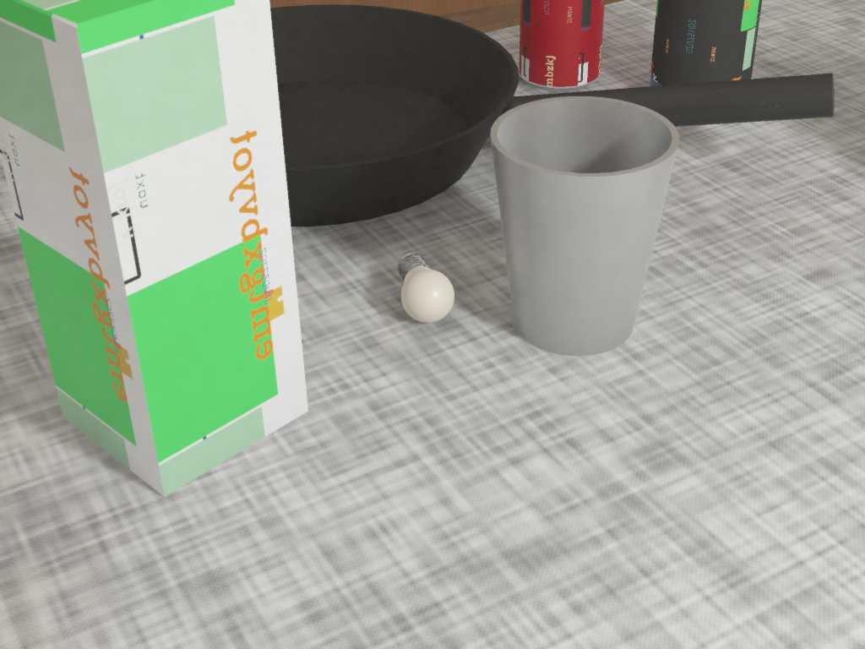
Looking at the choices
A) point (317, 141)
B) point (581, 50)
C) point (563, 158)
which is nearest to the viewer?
point (563, 158)

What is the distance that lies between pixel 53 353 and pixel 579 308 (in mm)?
218

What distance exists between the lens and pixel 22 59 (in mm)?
393

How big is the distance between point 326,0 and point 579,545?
122.10 inches

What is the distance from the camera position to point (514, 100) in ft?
2.159

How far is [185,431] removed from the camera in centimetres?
45.7

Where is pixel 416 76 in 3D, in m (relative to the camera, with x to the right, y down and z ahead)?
(-0.011, -0.158, 0.774)

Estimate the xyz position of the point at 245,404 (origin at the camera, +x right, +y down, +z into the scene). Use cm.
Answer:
(-7.4, 3.1, 47.6)

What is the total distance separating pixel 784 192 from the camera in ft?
2.166

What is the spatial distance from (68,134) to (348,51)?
419 millimetres

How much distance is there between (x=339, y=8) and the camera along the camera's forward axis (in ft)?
2.586

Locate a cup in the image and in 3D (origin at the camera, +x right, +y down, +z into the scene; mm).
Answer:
(579, 218), at (59, -43, 487)

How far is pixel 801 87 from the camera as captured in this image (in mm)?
603

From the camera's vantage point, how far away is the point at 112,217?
15.55 inches

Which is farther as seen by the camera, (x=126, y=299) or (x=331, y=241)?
(x=331, y=241)

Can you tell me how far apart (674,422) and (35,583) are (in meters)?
0.254

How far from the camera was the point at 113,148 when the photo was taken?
385 millimetres

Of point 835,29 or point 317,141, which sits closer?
point 317,141
